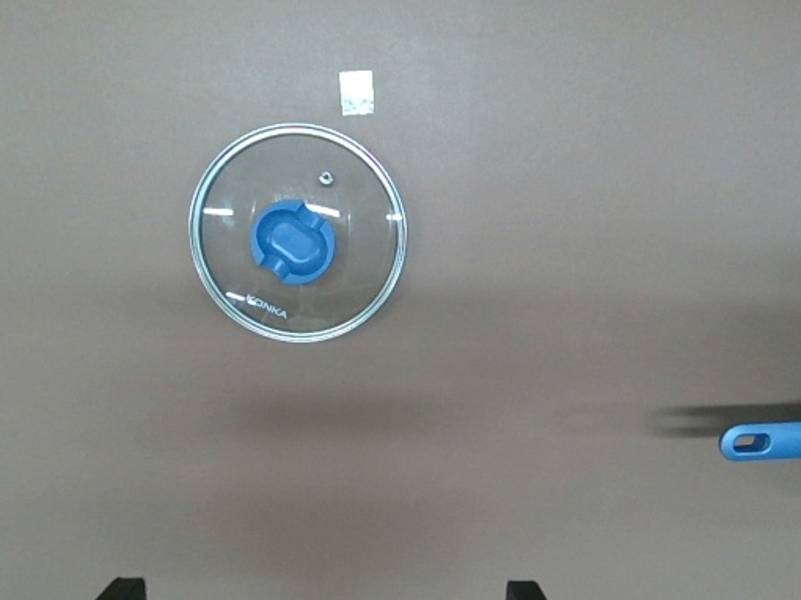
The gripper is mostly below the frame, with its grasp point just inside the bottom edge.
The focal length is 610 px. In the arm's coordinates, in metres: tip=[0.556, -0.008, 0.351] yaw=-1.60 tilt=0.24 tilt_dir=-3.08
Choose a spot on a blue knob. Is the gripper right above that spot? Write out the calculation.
Blue knob: pixel (291, 236)
Going straight down, the gripper lands at: (345, 299)
Offset right in the image ≈ -0.037 m
Offset up in the image ≈ 0.057 m
Image right, in the arm's axes = (cos(yaw), sin(yaw)) = (cos(-1.60), sin(-1.60)) = (-0.029, -1.000)
Image up, in the arm's axes = (-sin(yaw), cos(yaw)) = (1.000, -0.029)
Move = offset right * image right + offset up * image up = -0.037 * (-0.029, -1.000) + 0.057 * (1.000, -0.029) = (0.058, 0.035) m
Target = tip + move = (0.556, -0.008) + (0.058, 0.035) = (0.614, 0.027) m
Length of the move = sqrt(0.058^2 + 0.035^2) = 0.068 m
Lined up (within 0.02 m)? 0.068 >= 0.02, so no
